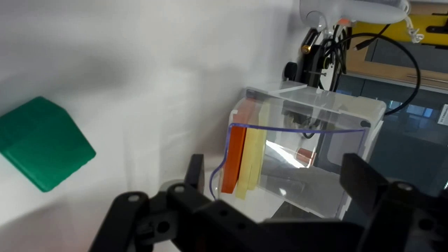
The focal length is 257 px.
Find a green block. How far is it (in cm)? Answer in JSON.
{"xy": [45, 147], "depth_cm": 12.1}
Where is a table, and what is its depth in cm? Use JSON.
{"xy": [147, 69], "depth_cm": 18.4}
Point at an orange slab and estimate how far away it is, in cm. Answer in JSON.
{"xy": [235, 157], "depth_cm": 23.5}
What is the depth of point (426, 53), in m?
2.790
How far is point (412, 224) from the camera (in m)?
0.085
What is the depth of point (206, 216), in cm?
8.9
